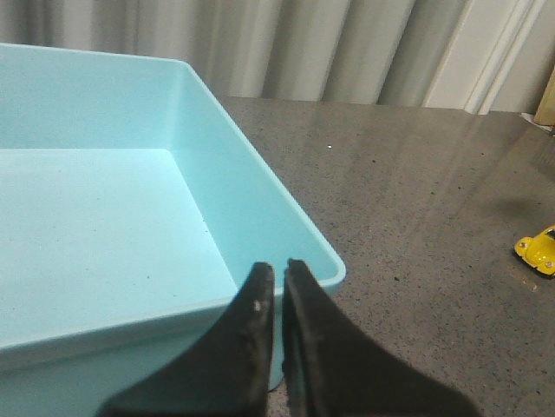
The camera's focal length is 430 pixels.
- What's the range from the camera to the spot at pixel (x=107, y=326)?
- Close to 6.4 inches.
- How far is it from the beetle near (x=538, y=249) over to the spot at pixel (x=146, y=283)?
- Somewhere around 15.9 inches.
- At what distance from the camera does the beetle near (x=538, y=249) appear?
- That's 18.2 inches.
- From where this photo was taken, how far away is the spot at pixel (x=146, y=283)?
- About 12.1 inches.
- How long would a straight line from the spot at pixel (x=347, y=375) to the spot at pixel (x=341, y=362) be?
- Straight line: 0.2 inches.
